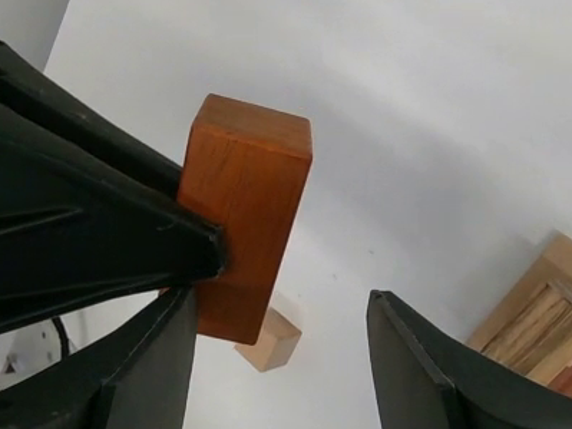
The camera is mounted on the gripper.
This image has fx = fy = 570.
Query: Which has the larger distance to the camera, the surface at (344,208) or the surface at (135,300)?
Result: The surface at (135,300)
Query: Compare the surface at (452,258) with the surface at (9,192): which one is closer to the camera?
Result: The surface at (9,192)
Query: Measured from the camera, is the surface at (436,220) farther than the surface at (501,336)?
Result: Yes
Query: So how far away from us is the surface at (509,238) in this picture, in centimeters?
Result: Approx. 32.3 centimeters
